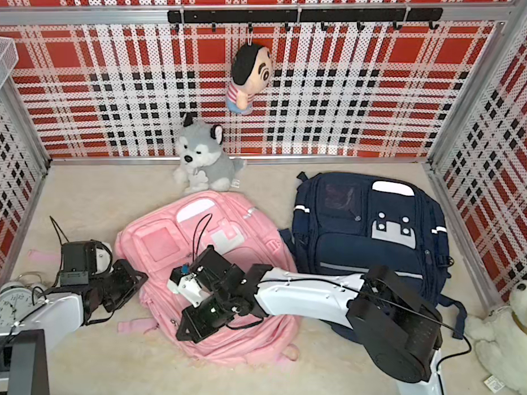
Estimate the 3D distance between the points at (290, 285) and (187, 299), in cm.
26.2
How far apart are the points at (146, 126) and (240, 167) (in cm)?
30.4
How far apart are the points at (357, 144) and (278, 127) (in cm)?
25.3
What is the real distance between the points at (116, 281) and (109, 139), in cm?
55.7
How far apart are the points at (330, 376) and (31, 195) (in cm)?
94.3
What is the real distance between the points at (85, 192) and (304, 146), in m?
0.669
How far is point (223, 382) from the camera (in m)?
0.834
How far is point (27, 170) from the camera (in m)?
1.214
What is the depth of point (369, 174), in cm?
118.7
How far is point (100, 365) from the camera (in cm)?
86.4
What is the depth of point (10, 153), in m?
1.107
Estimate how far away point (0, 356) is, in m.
0.480
